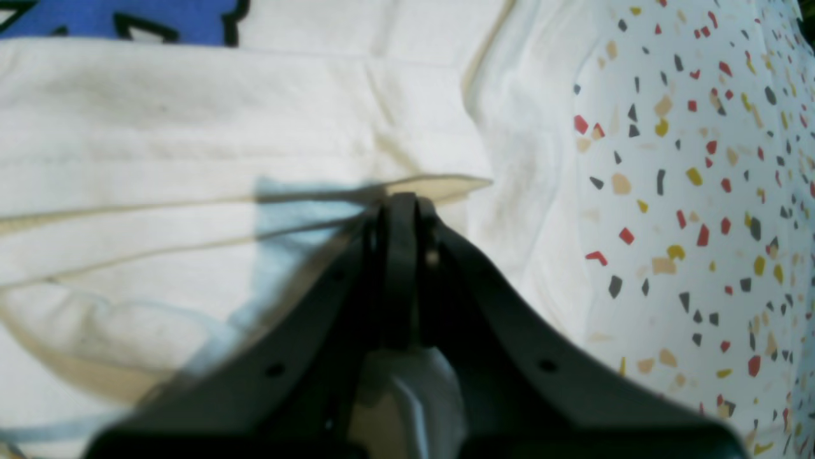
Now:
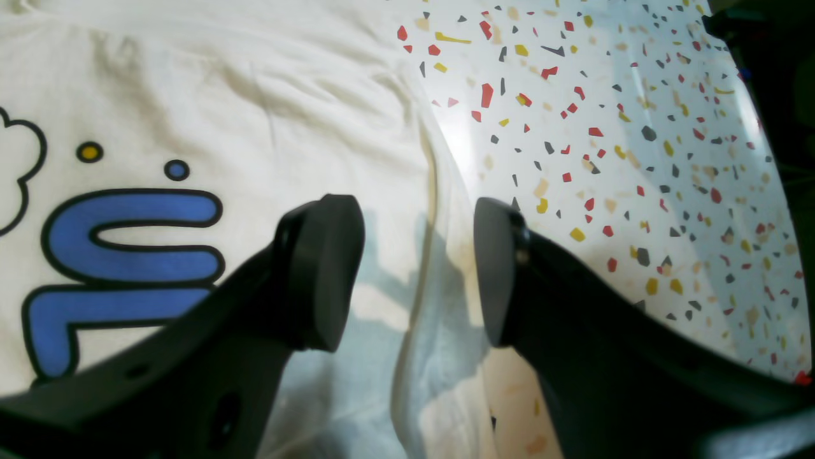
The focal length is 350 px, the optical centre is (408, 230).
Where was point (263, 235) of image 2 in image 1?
[311, 15]
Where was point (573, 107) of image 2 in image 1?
[711, 28]
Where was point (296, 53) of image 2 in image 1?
out of view
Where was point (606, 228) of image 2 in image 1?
[725, 180]
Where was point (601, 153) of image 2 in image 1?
[732, 93]
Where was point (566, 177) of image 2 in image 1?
[693, 104]
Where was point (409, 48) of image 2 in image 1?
out of view
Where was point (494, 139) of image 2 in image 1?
[623, 23]
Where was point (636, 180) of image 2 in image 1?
[762, 139]
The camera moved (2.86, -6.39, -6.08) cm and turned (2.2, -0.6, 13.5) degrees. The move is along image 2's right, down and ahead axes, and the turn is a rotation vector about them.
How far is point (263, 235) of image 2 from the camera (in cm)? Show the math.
Match in image 1: (311, 15)
Lens distortion: small
With the camera's turn undone = (311, 15) rotated by (-2.2, 0.6, -13.5) degrees = (272, 61)
Disparity in y = 61 - 235 = -174 px
Pixels from centre = 61 - 230 = -169 px
Depth = (focal length * move down - pixels from centre * move ahead) / disparity = (350 * (-6.39) - (-169) * (-6.08)) / (-174) = (-2236.5 - 1027.52) / (-174) = -3264.02 / (-174) = 18.8 cm
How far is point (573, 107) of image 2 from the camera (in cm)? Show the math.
Match in image 1: (711, 28)
Lens distortion: small
With the camera's turn undone = (711, 28) rotated by (-2.2, 0.6, -13.5) degrees = (657, -20)
Disparity in y = -20 - 107 = -127 px
Pixels from centre = -20 - 230 = -250 px
Depth = (focal length * move down - pixels from centre * move ahead) / disparity = (350 * (-6.39) - (-250) * (-6.08)) / (-127) = (-2236.5 - 1520) / (-127) = -3756.5 / (-127) = 29.6 cm
